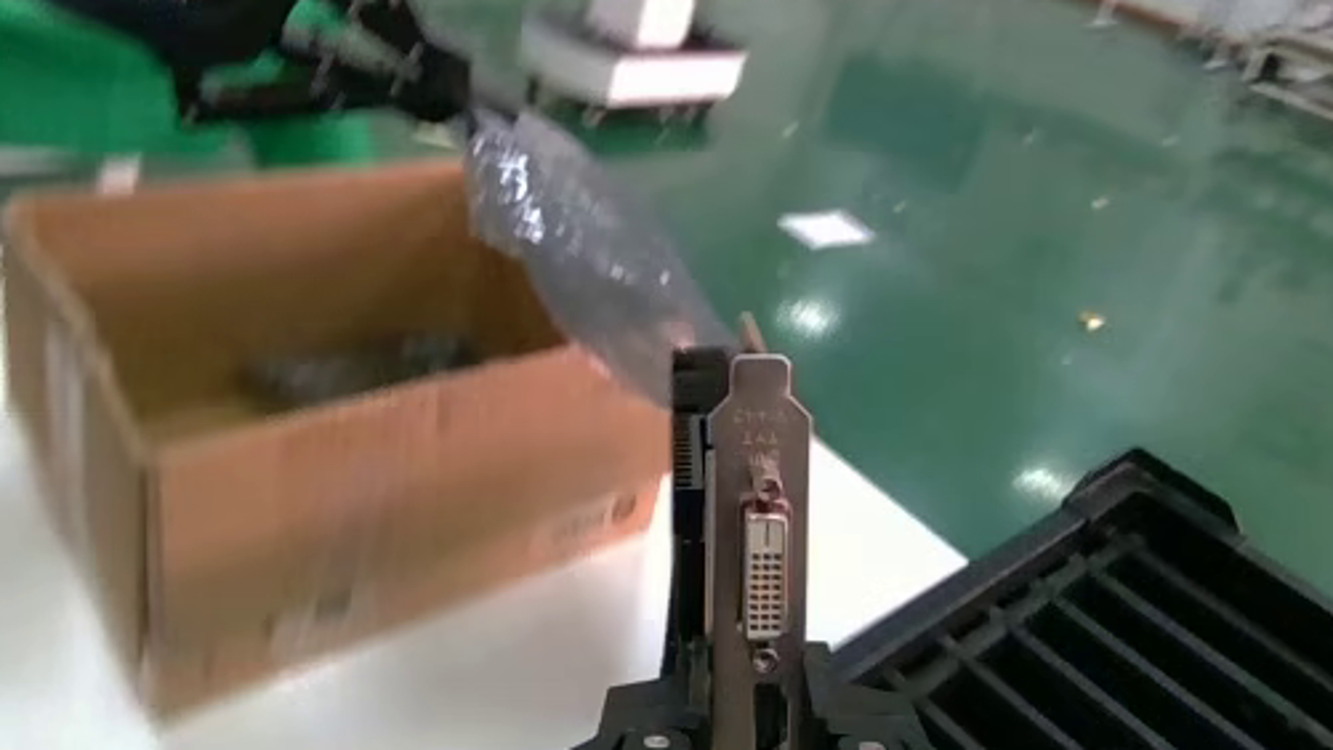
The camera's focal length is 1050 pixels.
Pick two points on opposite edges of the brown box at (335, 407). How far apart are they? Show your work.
Physical size ~ 28.4 cm
Opposite edges: (248, 179), (414, 613)
Size in pixels = sqrt((414 - 248)**2 + (613 - 179)**2) = 465 px
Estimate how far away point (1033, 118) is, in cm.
468.9
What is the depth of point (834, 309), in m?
2.65
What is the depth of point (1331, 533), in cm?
226.3
